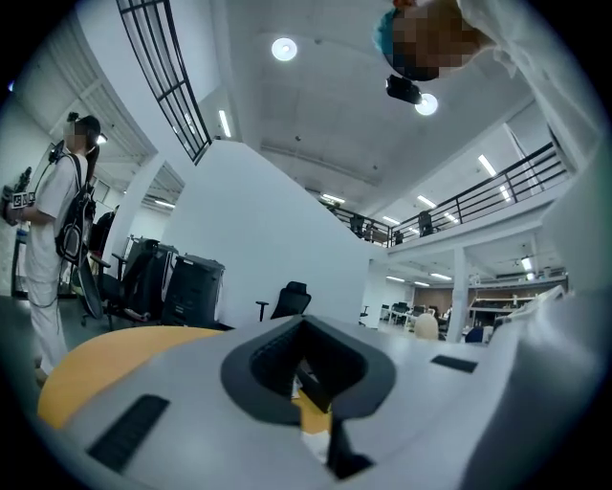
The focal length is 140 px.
The segment joining the surface at [198, 154] and the surface at [377, 146] has a length of 5.17 metres.
Of the surface at [347, 136] and the surface at [234, 254], the one farther from the camera is the surface at [347, 136].
Of the surface at [351, 212] and the surface at [257, 314], the shallower in depth is the surface at [257, 314].
